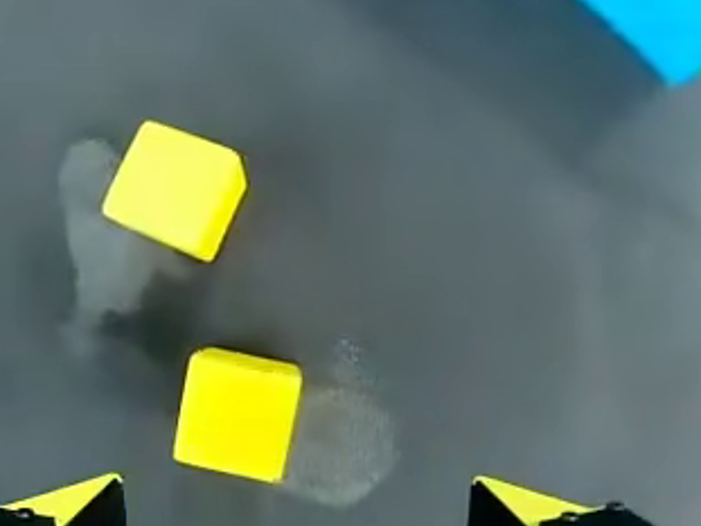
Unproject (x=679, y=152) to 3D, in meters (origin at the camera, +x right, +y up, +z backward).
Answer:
(0.162, 0.057, -0.187)

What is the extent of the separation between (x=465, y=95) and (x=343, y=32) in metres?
0.051

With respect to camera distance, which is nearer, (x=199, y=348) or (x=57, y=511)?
(x=57, y=511)

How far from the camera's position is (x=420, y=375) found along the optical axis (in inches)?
6.09

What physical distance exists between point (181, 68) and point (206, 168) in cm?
6.0

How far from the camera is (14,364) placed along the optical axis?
133 millimetres

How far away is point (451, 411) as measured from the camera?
155 mm

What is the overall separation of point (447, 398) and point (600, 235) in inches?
3.56

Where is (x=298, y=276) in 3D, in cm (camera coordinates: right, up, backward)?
(-1.7, -0.4, -15.2)

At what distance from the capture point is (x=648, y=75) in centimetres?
19.0

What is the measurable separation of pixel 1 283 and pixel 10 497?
0.265ft

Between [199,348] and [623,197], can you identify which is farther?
[623,197]

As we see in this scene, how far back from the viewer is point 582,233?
0.562ft

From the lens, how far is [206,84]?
15.5cm

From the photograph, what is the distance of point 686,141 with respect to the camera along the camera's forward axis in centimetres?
18.9

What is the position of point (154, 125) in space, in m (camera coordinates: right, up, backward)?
(-0.054, 0.040, -0.122)

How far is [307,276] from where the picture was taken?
15.3cm

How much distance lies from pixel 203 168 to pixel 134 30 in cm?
8.4

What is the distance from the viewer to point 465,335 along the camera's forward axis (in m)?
0.159

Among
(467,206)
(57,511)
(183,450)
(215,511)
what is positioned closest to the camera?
(57,511)

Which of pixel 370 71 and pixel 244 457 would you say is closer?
pixel 244 457

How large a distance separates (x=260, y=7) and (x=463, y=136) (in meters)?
0.090

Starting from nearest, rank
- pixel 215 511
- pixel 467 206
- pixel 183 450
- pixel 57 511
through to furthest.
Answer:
1. pixel 57 511
2. pixel 183 450
3. pixel 215 511
4. pixel 467 206
